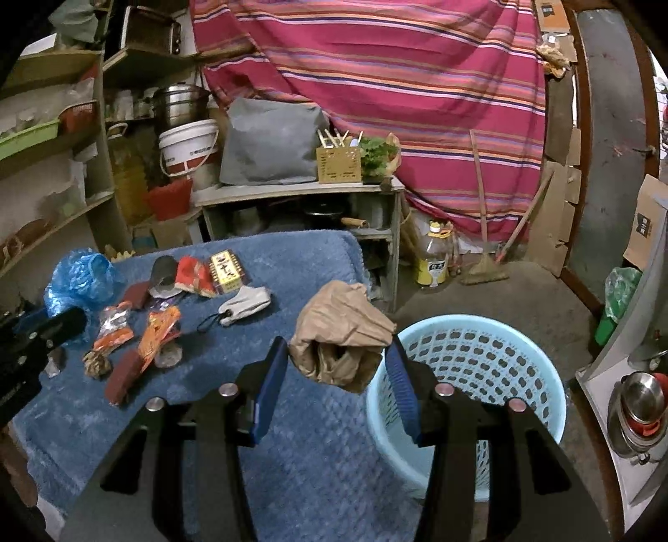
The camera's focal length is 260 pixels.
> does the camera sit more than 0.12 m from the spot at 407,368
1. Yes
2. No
2.
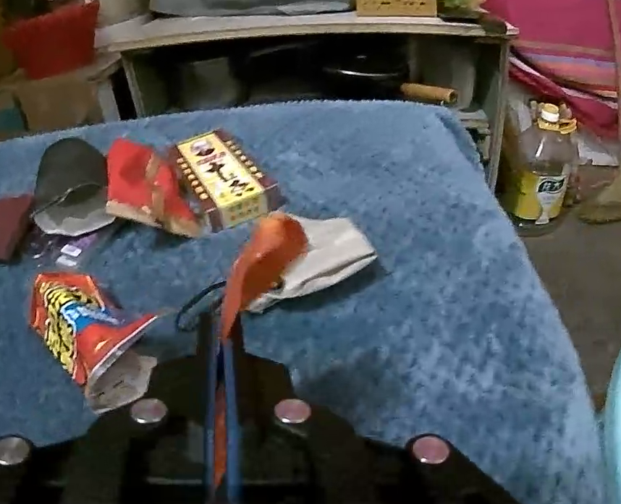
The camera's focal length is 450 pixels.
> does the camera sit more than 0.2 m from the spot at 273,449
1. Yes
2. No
2.
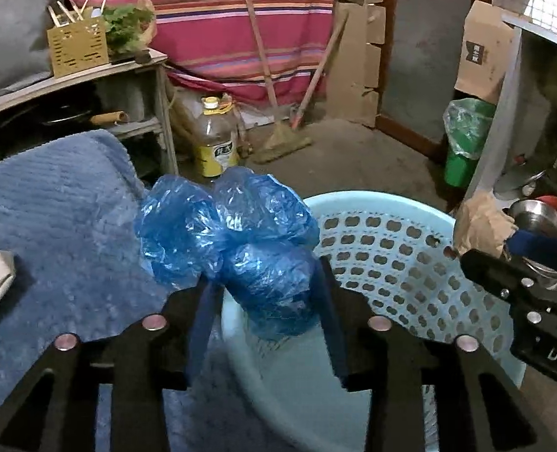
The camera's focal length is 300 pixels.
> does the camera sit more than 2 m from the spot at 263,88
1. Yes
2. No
2.
